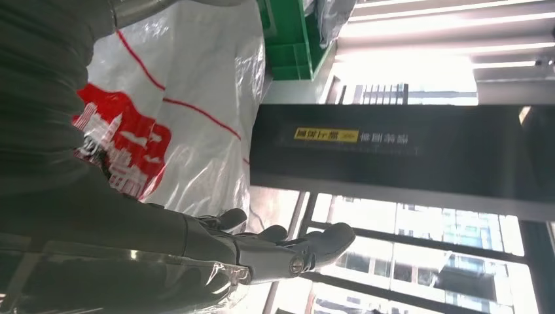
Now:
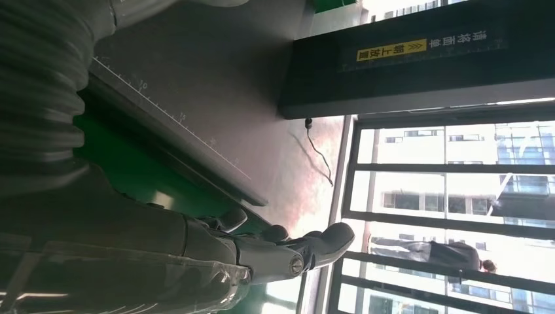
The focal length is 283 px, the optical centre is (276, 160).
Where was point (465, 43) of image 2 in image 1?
[390, 143]
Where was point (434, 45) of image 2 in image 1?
[364, 139]
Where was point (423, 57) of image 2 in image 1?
[353, 148]
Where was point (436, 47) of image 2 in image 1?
[365, 141]
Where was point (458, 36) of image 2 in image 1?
[385, 135]
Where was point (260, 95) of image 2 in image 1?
hidden
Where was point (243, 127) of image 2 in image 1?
hidden
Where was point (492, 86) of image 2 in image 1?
[407, 189]
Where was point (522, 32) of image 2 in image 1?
[436, 144]
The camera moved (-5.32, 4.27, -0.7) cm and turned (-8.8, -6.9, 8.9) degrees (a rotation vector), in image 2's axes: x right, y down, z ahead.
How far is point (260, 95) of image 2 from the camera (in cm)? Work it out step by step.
In image 1: hidden, so can't triangulate
Depth by eye ≈ 41.8 cm
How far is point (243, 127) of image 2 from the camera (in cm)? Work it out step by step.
In image 1: hidden, so can't triangulate
Depth by eye ≈ 38.2 cm
